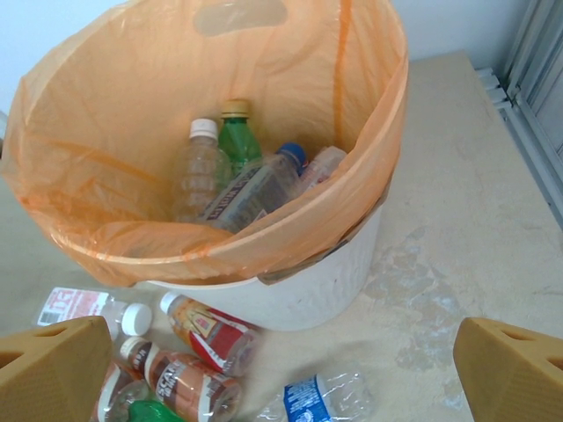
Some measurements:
Look at the white cap at (x=137, y=316): is the blue cap at (x=292, y=149) to its left or its right in the photo?
=> right
Horizontal direction for moving the white-capped bottle at (x=202, y=167) to the blue cap at (x=292, y=149)? (left/right)
=> right
Quick one: the white cap at (x=137, y=316) narrower than 9 cm?
=> yep
Imagine someone sliding the white-capped bottle at (x=202, y=167) over to the white label at (x=67, y=303). Right or left, in the image?
=> left
